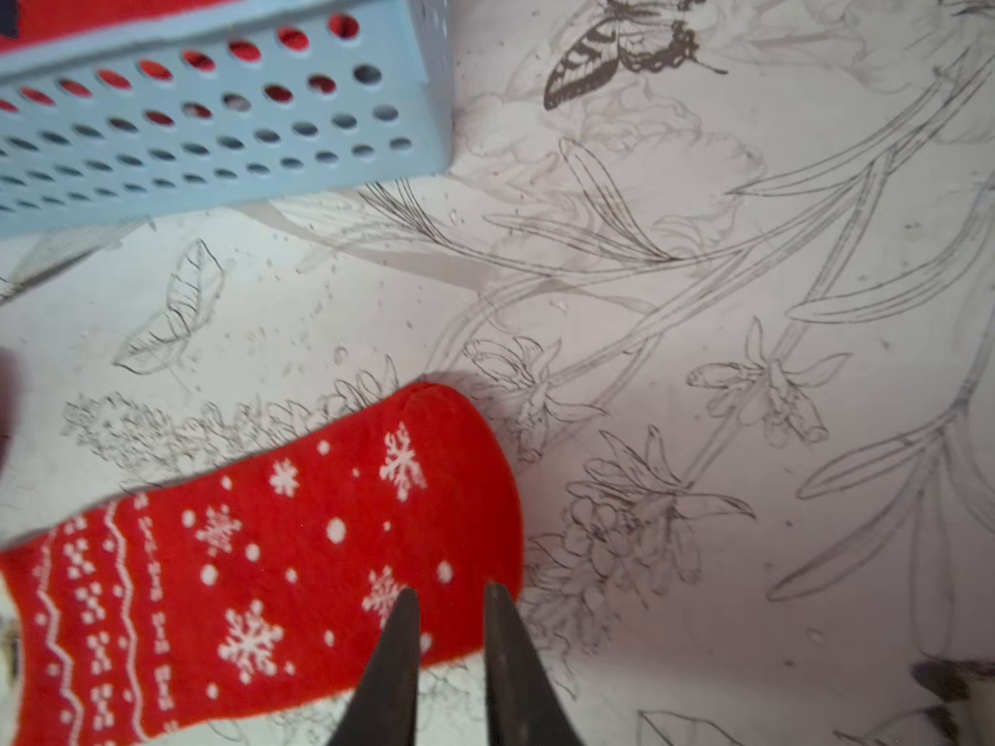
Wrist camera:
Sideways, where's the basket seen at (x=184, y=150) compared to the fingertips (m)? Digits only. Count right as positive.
-0.100
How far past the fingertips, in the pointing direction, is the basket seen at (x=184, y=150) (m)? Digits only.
0.112
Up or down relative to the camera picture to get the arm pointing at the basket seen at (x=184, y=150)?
up
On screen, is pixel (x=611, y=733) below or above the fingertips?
below
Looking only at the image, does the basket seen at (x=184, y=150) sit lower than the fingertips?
no
